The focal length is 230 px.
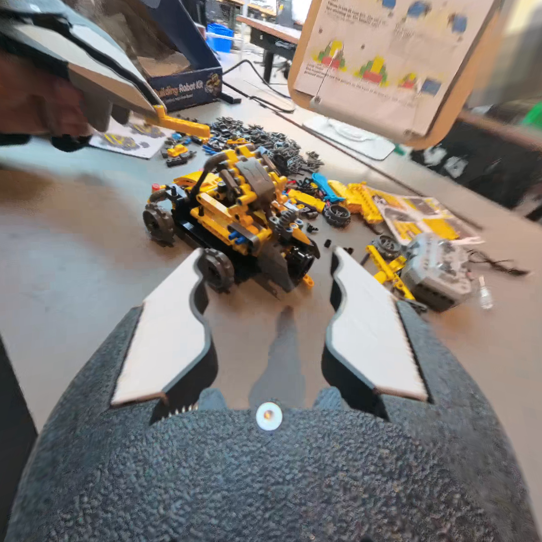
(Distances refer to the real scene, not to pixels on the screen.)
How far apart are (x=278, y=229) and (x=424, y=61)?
513 mm

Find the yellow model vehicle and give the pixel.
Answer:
[234, 217]

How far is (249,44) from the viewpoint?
13.608ft

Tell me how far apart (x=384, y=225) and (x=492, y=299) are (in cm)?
16.2

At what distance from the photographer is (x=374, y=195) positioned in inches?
14.80

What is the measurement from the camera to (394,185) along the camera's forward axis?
0.46 m

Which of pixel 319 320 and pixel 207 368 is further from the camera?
pixel 319 320

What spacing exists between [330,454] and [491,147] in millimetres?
1849

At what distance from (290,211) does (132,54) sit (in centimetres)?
49.8

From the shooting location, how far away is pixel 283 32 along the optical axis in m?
1.67

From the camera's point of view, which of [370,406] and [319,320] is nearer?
[370,406]

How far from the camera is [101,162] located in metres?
0.30

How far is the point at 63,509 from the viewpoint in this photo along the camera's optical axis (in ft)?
0.14

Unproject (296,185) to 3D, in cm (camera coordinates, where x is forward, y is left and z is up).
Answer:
(37.3, -4.2, 14.1)

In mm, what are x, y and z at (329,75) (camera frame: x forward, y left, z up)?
(455, -117, 391)

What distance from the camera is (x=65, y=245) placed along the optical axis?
212mm

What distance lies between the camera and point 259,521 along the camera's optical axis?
1.50 inches

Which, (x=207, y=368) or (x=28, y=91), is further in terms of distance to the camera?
(x=28, y=91)
